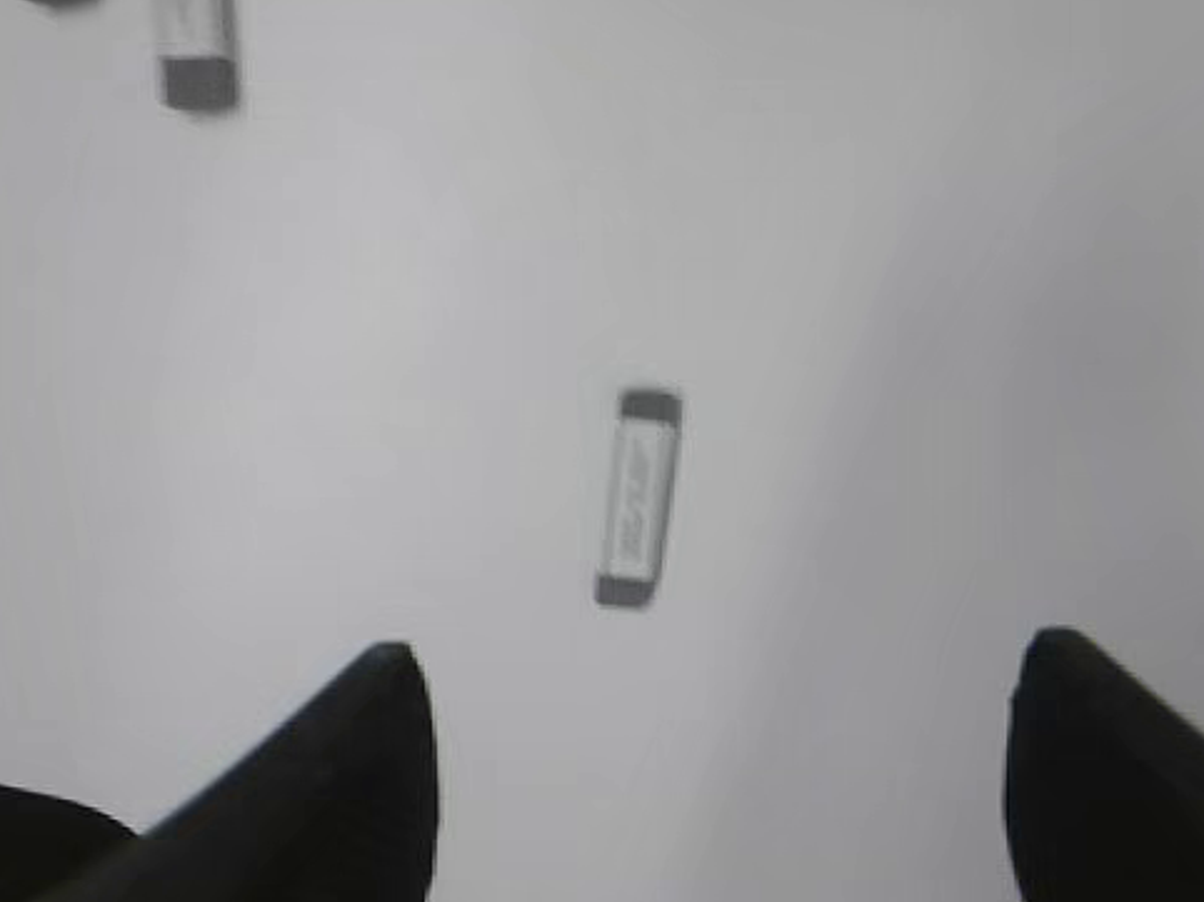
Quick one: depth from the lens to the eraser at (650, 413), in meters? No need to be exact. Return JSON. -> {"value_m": 0.33}
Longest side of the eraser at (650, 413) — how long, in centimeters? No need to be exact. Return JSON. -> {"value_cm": 6}
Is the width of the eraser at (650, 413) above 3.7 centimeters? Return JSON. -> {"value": false}
